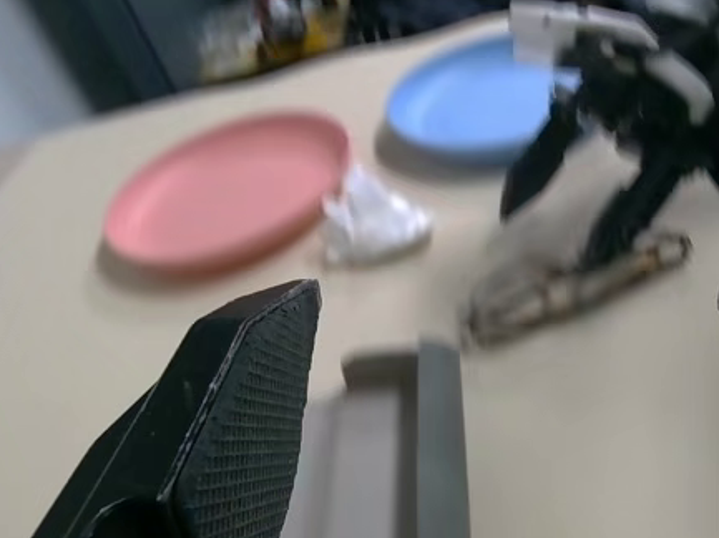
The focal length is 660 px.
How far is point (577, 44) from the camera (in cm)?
31.2
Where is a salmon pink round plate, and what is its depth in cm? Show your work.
Pixel: (239, 190)
Opposite edges: (107, 245), (347, 146)
Size in the image = √((347 - 107)² + (245 - 146)²) = 260 px
Physical size ≈ 18.2 cm
Distance = focal length · physical size / size in the image = 660 · 18.2 / 260 = 46.2 cm
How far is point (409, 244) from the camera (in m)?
0.40
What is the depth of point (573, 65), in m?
0.32
